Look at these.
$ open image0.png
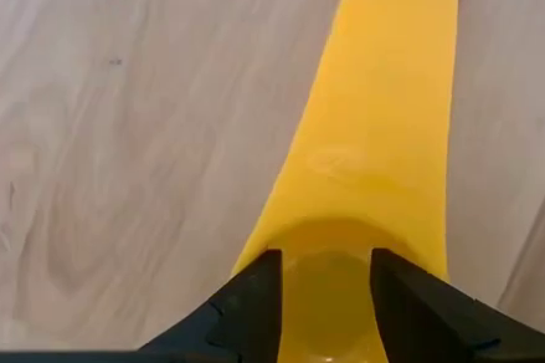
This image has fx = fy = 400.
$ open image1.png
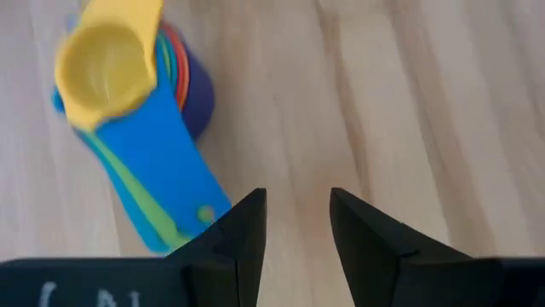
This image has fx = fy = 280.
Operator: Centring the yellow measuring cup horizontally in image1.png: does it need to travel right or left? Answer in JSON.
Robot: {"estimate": "right"}
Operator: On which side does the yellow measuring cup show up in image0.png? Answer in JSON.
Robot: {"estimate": "right"}
